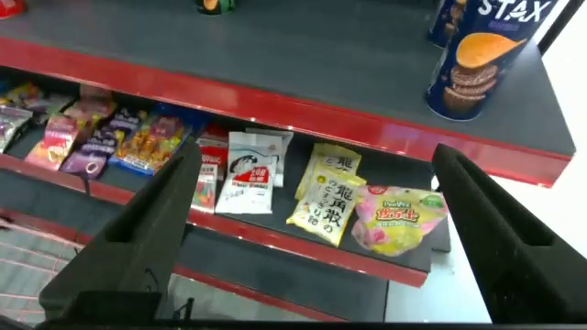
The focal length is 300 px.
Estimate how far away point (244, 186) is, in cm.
74.4
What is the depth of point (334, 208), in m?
0.730
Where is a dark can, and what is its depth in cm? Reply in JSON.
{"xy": [500, 23], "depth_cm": 25.4}
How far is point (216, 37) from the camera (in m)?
0.446
